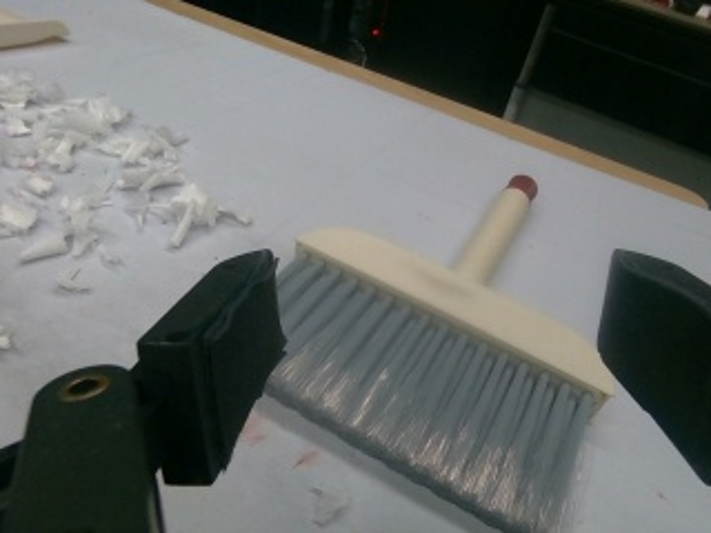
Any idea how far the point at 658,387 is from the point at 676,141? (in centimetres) 172.9
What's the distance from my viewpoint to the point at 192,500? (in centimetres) 16.4
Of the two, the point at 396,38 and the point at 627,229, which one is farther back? point at 396,38
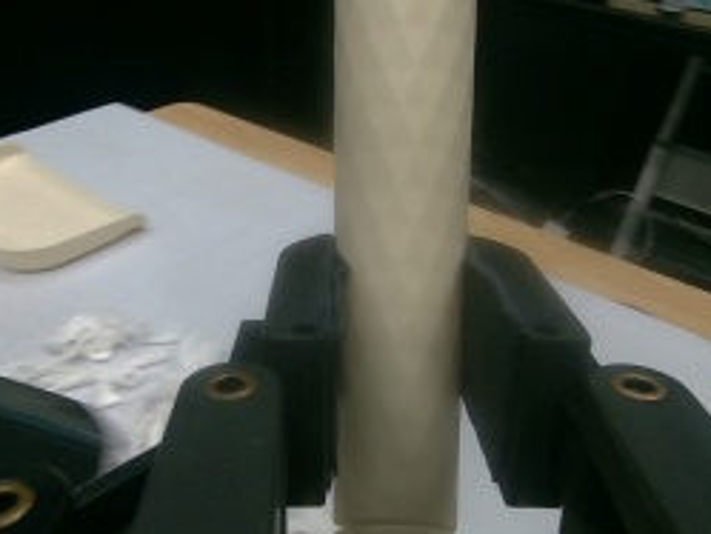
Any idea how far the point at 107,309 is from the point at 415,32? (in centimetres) 33.9
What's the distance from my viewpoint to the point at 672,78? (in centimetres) 147.8
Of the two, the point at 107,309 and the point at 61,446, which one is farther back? point at 107,309
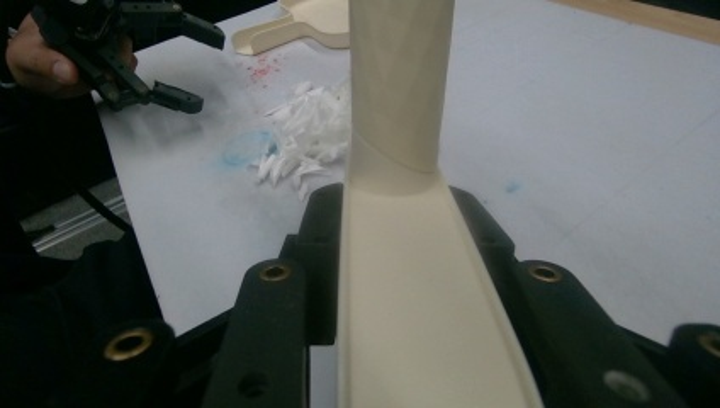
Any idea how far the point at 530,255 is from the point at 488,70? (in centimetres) 20.8
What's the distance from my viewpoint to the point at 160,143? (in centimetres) 33.4
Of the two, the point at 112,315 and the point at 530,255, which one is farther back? point at 112,315
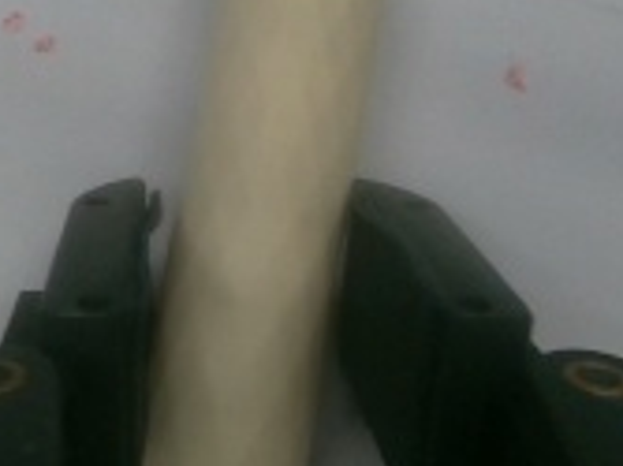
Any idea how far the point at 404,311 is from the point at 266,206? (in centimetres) 1.9
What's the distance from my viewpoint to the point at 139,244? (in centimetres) 8.4
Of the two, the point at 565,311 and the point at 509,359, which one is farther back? point at 565,311
